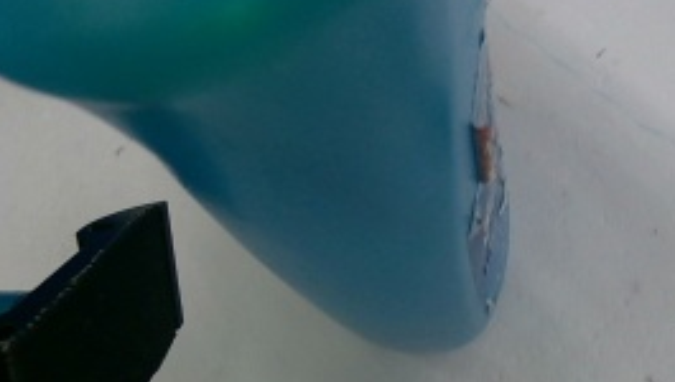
### how far pixel (x=118, y=161) from pixel (x=123, y=227)
Measure in cm. Tell me briefly.
Straight-line distance, pixel (x=118, y=161) to pixel (x=123, y=227): 15.5 centimeters.

### Give the depth of pixel (x=452, y=375) relative to the camera. Measure in cm. Use a full sentence.
By my estimate, pixel (x=452, y=375) is 16.5 centimeters from the camera.

### Does pixel (x=640, y=82) fall at a range of less than 9.5 centimeters from the camera? (Y/N)
N

### What depth does the camera see pixel (x=592, y=205) at (cm)? Use a full sentence.
The depth of pixel (x=592, y=205) is 17.4 centimeters.

